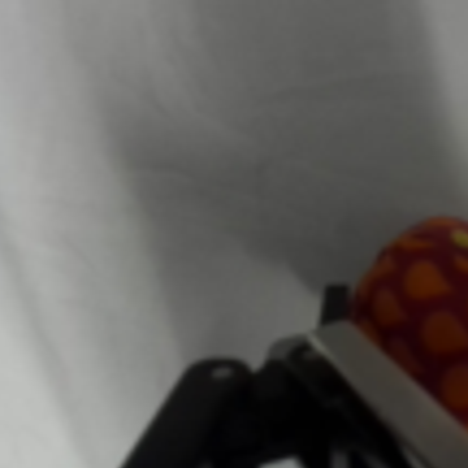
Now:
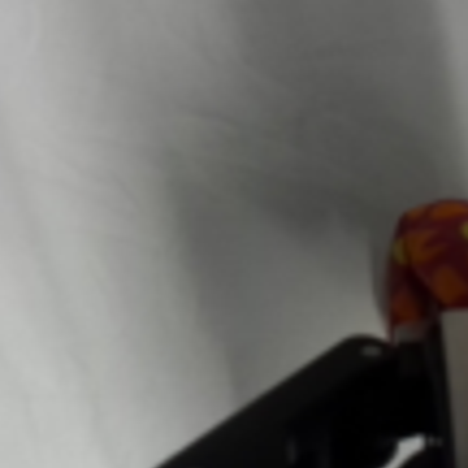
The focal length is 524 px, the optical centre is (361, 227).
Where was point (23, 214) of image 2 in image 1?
out of view
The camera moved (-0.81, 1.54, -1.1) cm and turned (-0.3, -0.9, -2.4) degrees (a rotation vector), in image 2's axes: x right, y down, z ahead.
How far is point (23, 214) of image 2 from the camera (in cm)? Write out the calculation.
Match in image 1: out of view, so can't triangulate
Depth ≈ 17.9 cm
